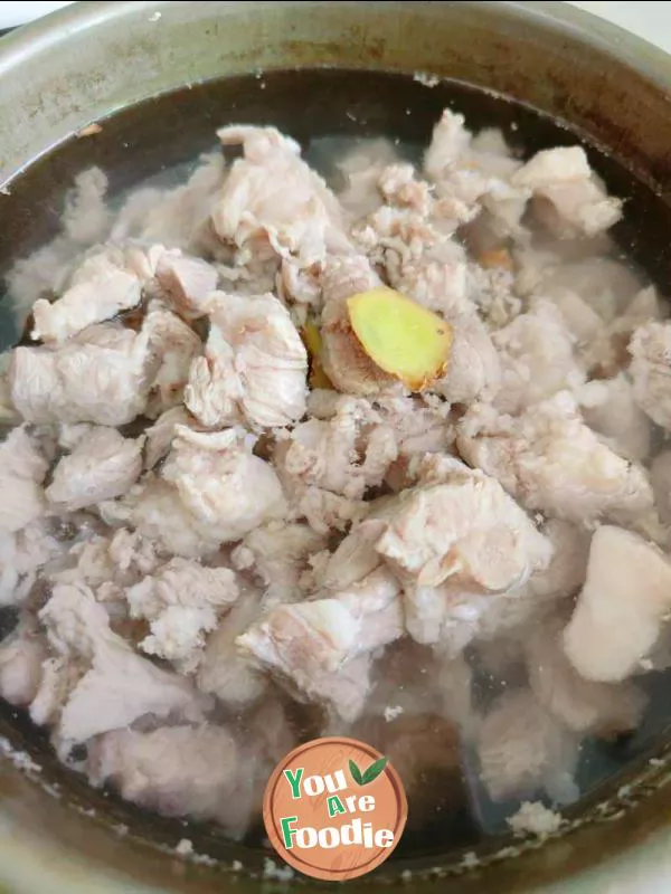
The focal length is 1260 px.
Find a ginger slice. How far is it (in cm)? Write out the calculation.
Location: (400, 335)
Opposite edges: (352, 295), (443, 372)
Size in pixels = √((443 − 352)² + (372 − 295)²) = 119 px
Real size ≈ 3.6 cm
Depth = focal length × real size / size in pixels = 1260 × 3.6 / 119 = 38.1 cm
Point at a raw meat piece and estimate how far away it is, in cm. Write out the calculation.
Location: (556, 463)
Opposite edges: (462, 420), (652, 507)
Size in pixels = √((652 − 462)² + (507 − 420)²) = 209 px
Real size ≈ 6.1 cm
Depth = focal length × real size / size in pixels = 1260 × 6.1 / 209 = 36.8 cm
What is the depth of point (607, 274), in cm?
42.2
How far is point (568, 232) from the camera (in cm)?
43.2
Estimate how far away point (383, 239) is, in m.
0.408
